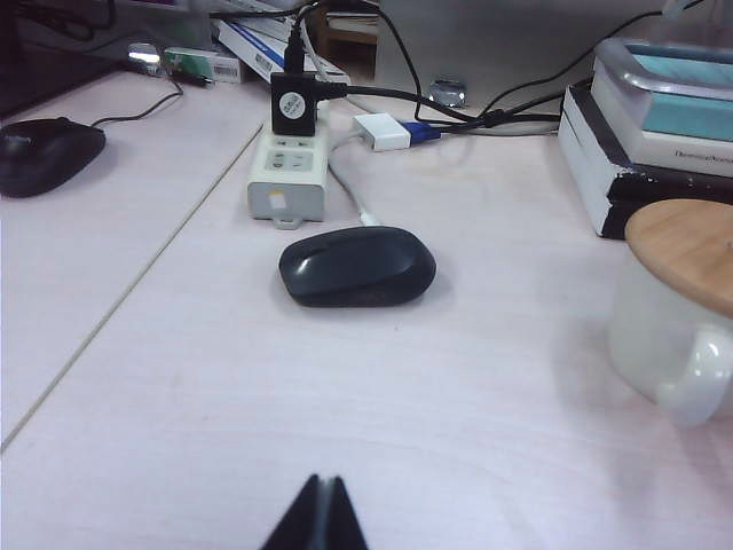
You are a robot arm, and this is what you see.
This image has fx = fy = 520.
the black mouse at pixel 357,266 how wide ~50 mm
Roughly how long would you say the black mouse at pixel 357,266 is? ~96 mm
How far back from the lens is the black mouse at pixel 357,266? ~305 mm
